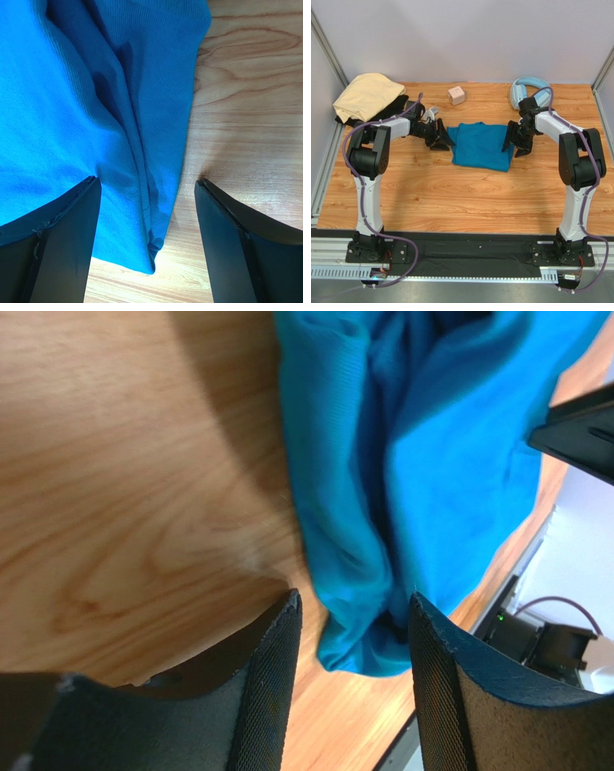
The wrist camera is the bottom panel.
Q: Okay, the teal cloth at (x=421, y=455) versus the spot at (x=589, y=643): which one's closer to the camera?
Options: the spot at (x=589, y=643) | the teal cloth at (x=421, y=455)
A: the teal cloth at (x=421, y=455)
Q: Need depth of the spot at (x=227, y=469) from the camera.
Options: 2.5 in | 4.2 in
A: 4.2 in
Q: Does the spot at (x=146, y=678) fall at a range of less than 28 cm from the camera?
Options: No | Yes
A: Yes
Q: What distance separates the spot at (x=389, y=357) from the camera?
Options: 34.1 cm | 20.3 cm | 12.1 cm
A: 12.1 cm
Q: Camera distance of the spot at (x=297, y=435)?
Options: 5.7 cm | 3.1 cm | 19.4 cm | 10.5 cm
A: 10.5 cm
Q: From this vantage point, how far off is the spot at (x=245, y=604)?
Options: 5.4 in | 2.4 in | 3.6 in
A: 5.4 in
